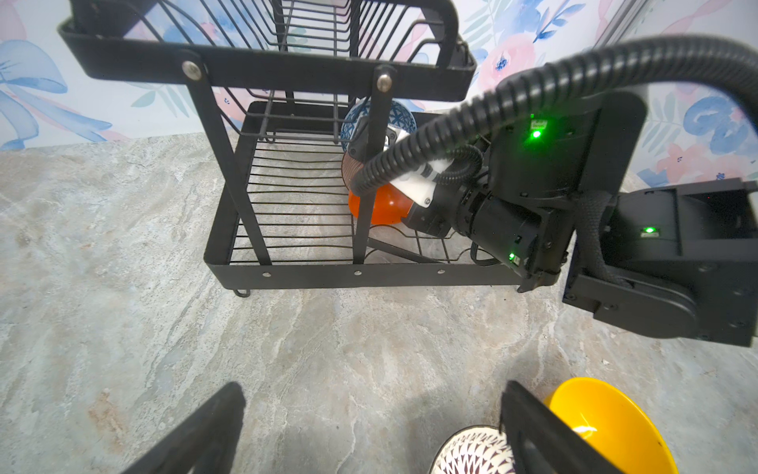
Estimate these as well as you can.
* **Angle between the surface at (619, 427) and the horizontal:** 59°
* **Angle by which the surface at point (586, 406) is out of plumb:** 39°
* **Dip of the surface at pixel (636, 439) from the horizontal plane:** 69°
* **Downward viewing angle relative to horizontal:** 54°
